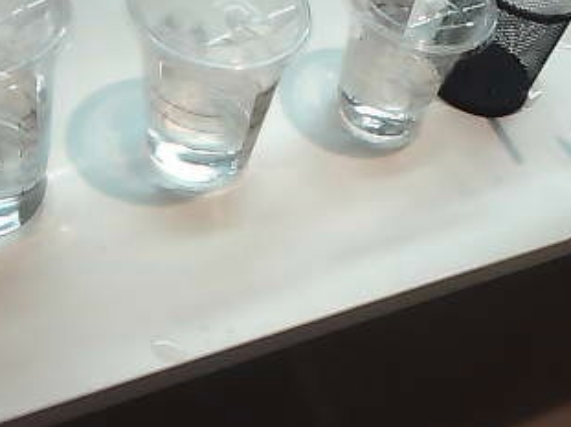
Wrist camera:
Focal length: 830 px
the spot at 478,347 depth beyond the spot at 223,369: 0.766 metres.
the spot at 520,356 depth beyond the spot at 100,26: 0.666 metres.
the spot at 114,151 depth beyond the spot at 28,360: 0.084 metres.
